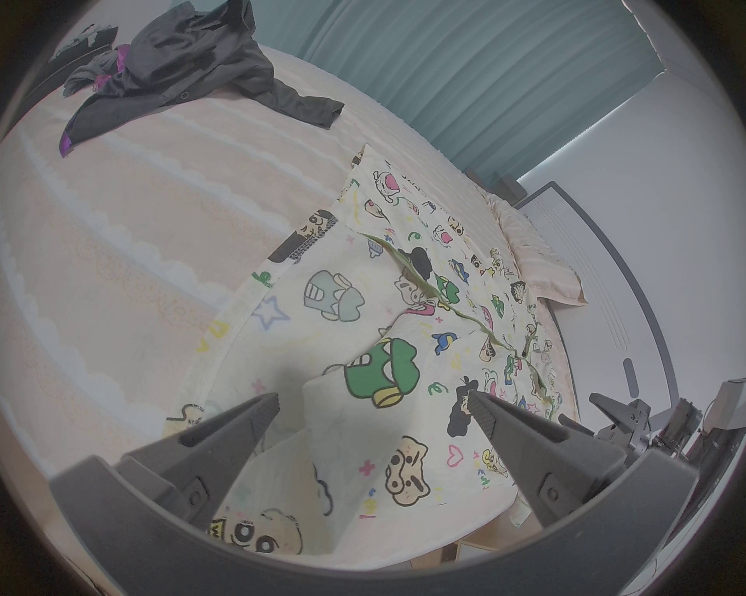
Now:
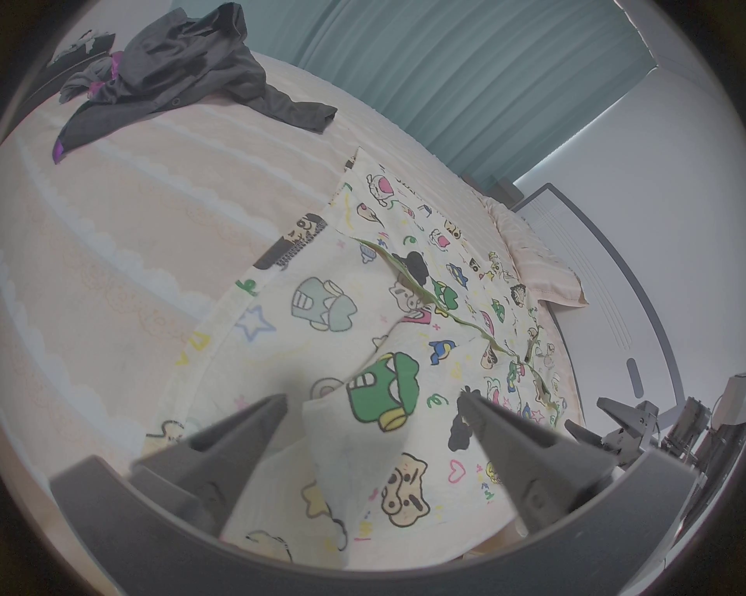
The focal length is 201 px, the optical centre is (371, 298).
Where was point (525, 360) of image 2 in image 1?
[522, 355]
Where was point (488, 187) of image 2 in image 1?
[491, 184]
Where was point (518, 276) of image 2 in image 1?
[518, 273]
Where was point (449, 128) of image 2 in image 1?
[454, 123]
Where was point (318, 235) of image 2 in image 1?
[329, 231]
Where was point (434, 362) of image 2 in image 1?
[437, 354]
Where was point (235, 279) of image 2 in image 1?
[251, 271]
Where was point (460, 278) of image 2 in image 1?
[462, 273]
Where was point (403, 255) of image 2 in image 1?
[408, 250]
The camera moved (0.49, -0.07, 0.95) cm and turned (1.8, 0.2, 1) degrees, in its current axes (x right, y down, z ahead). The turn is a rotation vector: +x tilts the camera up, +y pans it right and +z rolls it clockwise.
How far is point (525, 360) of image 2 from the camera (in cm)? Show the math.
In image 1: (522, 355)
Lens distortion: too large to triangulate
Estimated depth: about 30.9 cm
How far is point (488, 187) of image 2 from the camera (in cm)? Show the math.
In image 1: (491, 184)
Lens distortion: too large to triangulate
Estimated depth: about 142.7 cm
